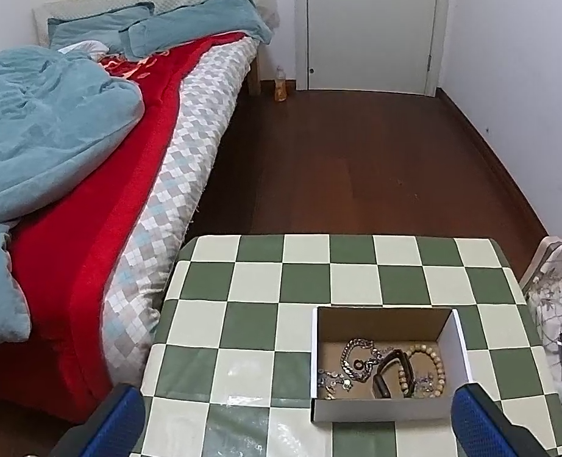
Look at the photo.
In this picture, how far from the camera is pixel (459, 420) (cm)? Approximately 9.6 cm.
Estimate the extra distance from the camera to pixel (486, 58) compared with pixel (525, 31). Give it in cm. Approximately 39.1 cm.
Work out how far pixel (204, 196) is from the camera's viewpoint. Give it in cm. Approximately 147.4 cm.
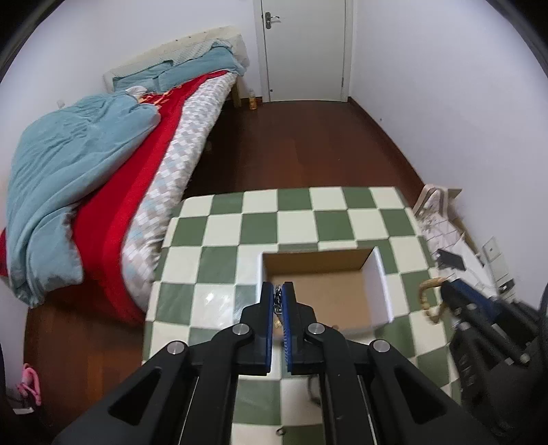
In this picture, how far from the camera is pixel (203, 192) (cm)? Approximately 112.7 cm.
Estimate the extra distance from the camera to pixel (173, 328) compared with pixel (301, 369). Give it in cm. Approximately 23.8 cm.
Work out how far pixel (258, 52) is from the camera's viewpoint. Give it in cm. Approximately 144.3 cm.
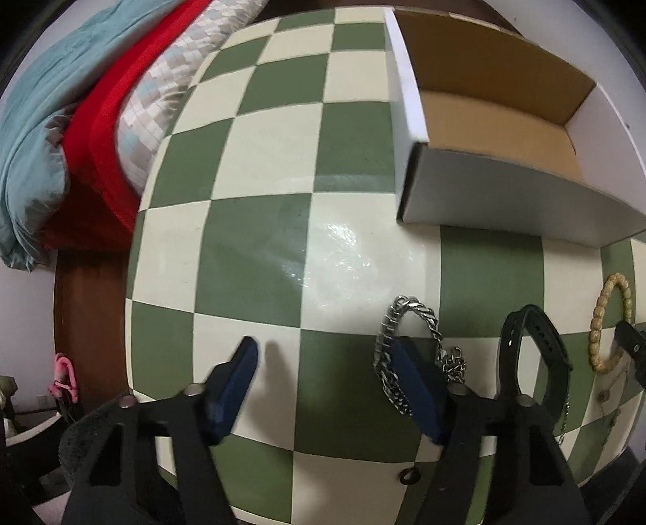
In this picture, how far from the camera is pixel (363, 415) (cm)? Approximately 12.0 cm.
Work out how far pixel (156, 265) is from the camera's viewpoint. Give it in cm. Approximately 15.9 cm.
